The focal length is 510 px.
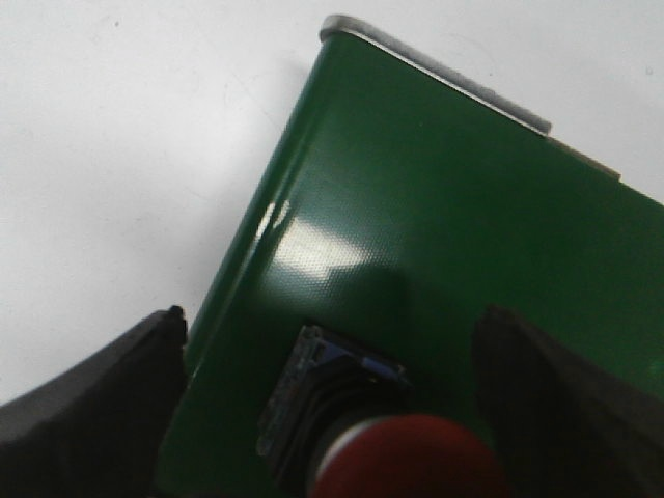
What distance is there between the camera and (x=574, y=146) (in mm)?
254

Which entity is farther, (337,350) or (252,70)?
(252,70)

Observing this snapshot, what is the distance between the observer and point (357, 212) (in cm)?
16.0

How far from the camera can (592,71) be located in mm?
255

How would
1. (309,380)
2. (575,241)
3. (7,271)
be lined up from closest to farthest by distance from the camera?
(309,380), (575,241), (7,271)

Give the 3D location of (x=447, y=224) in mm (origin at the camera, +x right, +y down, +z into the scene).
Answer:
(37, 0, 166)

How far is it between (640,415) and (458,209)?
99mm

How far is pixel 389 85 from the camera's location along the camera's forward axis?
16.1 cm

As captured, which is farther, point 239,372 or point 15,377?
point 15,377

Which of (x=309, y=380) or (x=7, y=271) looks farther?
(x=7, y=271)

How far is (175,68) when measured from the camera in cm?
21.7

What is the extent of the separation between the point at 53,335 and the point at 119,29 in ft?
0.422

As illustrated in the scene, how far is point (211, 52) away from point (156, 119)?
3.7 centimetres

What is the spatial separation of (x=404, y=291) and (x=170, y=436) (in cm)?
8.3

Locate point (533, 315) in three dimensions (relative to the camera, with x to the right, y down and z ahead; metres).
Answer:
(0.067, 0.030, 0.172)

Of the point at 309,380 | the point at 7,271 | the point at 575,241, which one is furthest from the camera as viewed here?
the point at 7,271

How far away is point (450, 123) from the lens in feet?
0.542

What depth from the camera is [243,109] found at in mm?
223

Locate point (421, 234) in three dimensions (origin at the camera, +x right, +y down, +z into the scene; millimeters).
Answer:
(29, 3, 164)

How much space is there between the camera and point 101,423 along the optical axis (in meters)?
0.080

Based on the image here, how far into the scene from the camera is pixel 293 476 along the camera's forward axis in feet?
0.410

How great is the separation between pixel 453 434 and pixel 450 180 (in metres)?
0.088
